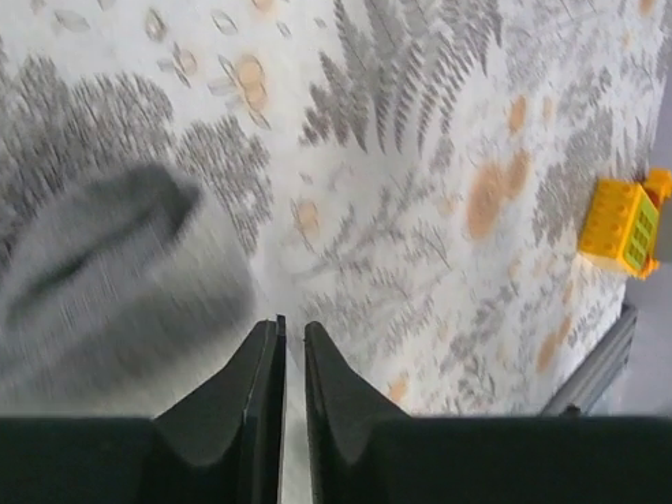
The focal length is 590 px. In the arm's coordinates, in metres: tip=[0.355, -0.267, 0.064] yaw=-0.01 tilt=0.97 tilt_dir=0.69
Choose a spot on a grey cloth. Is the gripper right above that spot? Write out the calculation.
Grey cloth: at (114, 321)
Spot straight below the gripper: (212, 296)
Error right in the image ≈ -0.031 m
Error up in the image ≈ 0.003 m
Image right, in the arm's axes = (cos(yaw), sin(yaw)) = (cos(-0.01), sin(-0.01)) = (1.000, -0.010)
Image up, in the arm's axes = (-sin(yaw), cos(yaw)) = (0.010, 1.000)
Move = error right · image right + error up · image up = -0.031 · (1.000, -0.010) + 0.003 · (0.010, 1.000) = (-0.031, 0.003) m
Target = tip + move = (0.355, -0.267) + (-0.031, 0.003) = (0.324, -0.264) m
Length of the move = √((-0.031)² + 0.003²) = 0.031 m
Lined up (within 0.02 m)? 0.031 ≥ 0.02, so no
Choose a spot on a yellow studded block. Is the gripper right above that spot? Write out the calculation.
Yellow studded block: at (616, 241)
Spot straight below the gripper: (212, 296)
Error right in the image ≈ 0.408 m
Error up in the image ≈ -0.073 m (measured in the arm's xy plane; from this camera angle, the point appears above the landing spot)
Image right, in the arm's axes = (cos(yaw), sin(yaw)) = (cos(-0.01), sin(-0.01)) = (1.000, -0.010)
Image up, in the arm's axes = (-sin(yaw), cos(yaw)) = (0.010, 1.000)
Move = error right · image right + error up · image up = 0.408 · (1.000, -0.010) + (-0.073) · (0.010, 1.000) = (0.407, -0.077) m
Target = tip + move = (0.355, -0.267) + (0.407, -0.077) = (0.762, -0.344) m
Length of the move = √(0.407² + (-0.077)²) = 0.414 m
Lined up (within 0.02 m)? 0.414 ≥ 0.02, so no
